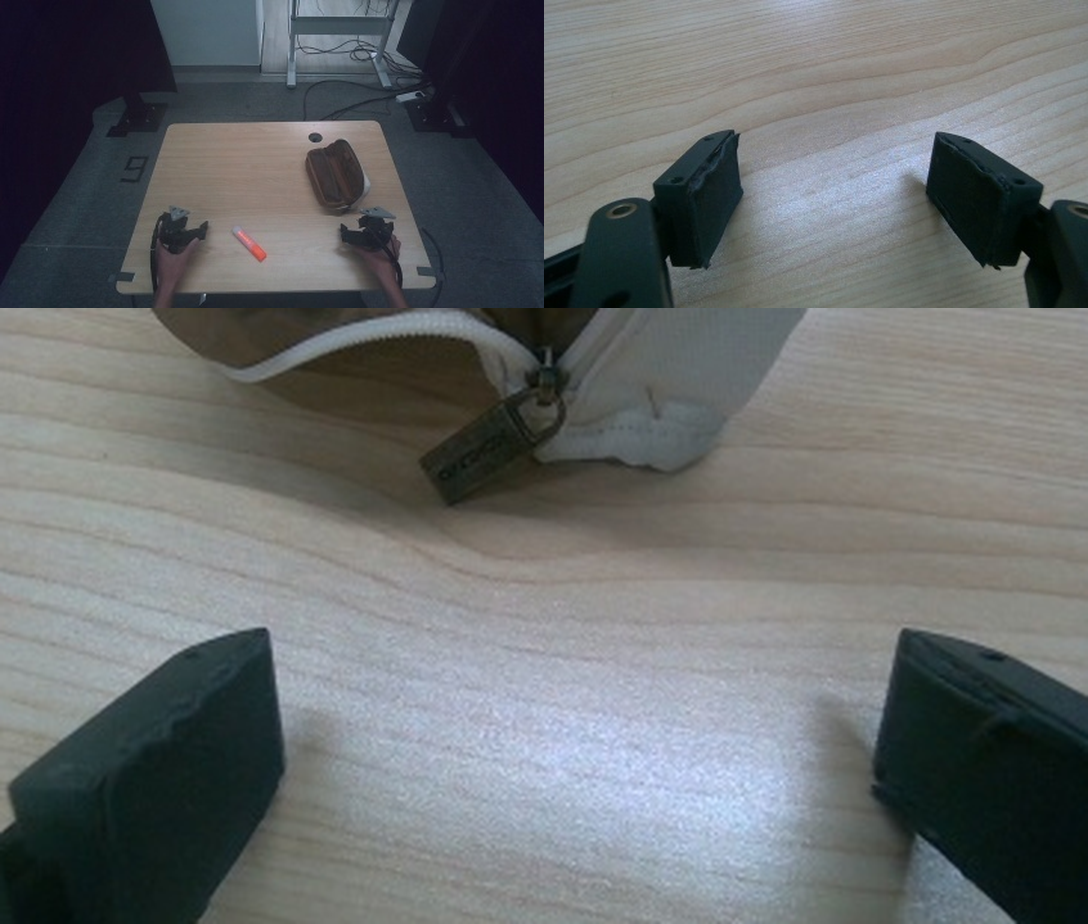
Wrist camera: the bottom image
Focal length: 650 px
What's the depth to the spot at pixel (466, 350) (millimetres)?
Close to 137 millimetres.
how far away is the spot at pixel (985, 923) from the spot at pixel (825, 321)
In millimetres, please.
Somewhere around 121 millimetres.
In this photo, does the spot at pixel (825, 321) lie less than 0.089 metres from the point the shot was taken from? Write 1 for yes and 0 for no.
0
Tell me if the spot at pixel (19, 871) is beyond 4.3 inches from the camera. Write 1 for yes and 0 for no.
0
